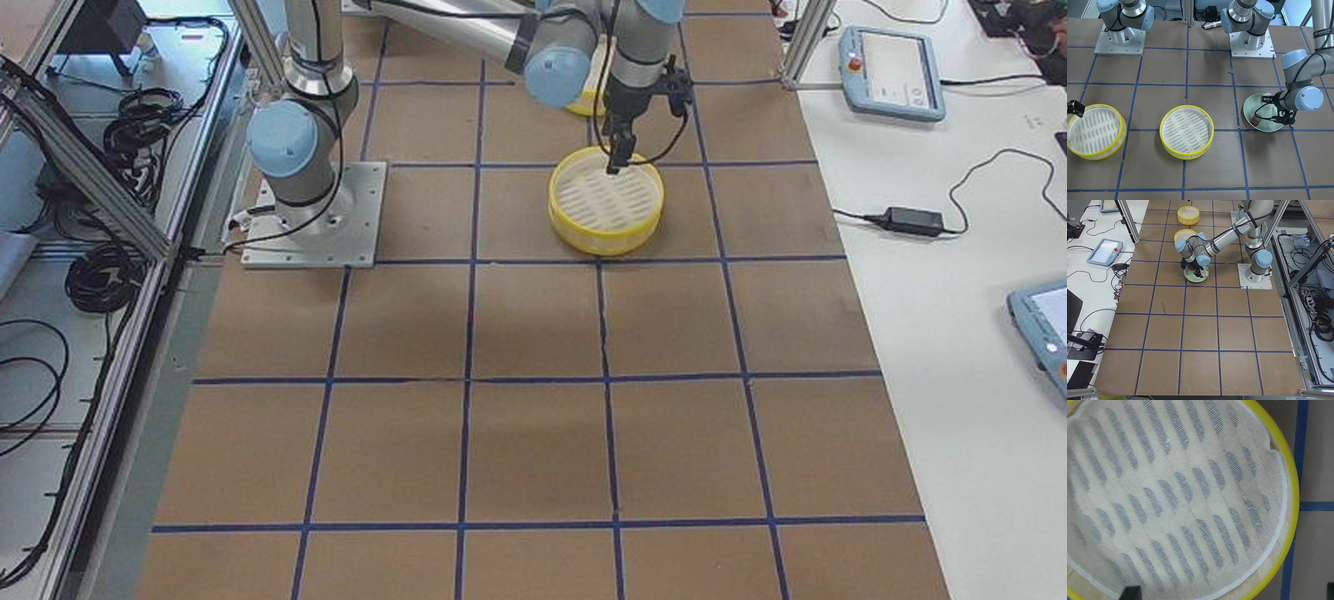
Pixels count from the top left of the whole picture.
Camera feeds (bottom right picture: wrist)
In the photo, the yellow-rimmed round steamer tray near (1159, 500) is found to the left of the gripper.
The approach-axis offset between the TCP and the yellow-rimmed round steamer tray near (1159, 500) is 125 millimetres.
